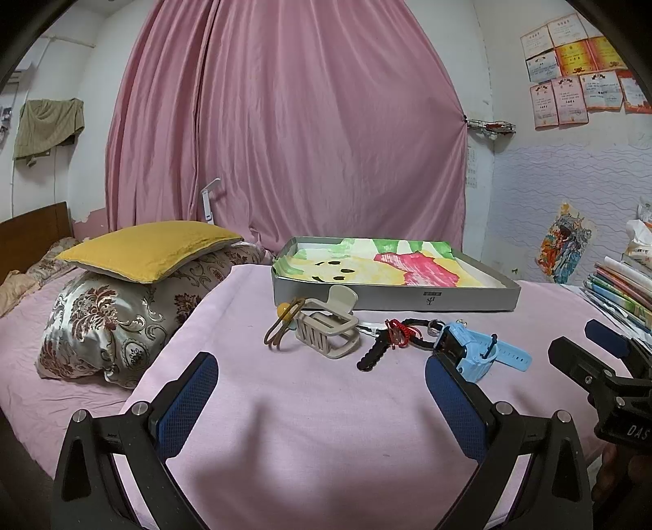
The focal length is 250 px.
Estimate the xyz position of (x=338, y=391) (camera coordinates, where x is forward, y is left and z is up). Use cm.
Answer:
(17.1, -1.2, -7.8)

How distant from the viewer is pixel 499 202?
1.218m

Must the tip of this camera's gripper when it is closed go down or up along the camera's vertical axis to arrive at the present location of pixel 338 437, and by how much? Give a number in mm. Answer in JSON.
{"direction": "down", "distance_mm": 59}

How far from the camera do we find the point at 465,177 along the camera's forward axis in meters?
1.273

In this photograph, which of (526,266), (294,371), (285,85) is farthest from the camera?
(285,85)

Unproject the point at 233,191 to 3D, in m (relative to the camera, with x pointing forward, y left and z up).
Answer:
(1.359, 0.528, 0.553)

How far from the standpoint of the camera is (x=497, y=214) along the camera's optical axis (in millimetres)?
1254

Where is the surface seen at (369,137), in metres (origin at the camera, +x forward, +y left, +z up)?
(1.209, -0.263, 0.819)

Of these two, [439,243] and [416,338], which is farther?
[439,243]

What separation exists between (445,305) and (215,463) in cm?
28.4

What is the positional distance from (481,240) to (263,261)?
1.376 m

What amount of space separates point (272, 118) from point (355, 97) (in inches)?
19.29

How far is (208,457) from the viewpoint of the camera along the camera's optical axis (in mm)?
107

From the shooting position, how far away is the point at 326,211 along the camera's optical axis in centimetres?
139.3

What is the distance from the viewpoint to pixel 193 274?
2.088 feet

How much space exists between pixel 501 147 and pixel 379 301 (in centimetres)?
161.1

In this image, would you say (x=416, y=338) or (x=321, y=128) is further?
(x=321, y=128)

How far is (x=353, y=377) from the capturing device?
185 millimetres

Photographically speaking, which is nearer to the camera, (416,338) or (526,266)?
(416,338)

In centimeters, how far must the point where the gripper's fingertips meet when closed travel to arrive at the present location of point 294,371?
7.0

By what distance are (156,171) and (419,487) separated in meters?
1.821

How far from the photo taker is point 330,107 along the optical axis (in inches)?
45.50

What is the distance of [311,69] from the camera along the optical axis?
105.8cm

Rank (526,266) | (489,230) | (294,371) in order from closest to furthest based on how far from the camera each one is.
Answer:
1. (294,371)
2. (526,266)
3. (489,230)

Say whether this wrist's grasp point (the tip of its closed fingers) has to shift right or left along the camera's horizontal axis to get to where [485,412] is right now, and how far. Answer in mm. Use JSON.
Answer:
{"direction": "right", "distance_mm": 55}

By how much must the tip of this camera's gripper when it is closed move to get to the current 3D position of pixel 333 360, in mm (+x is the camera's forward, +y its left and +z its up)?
(73, -10, -29)

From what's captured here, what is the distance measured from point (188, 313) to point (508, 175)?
5.586ft
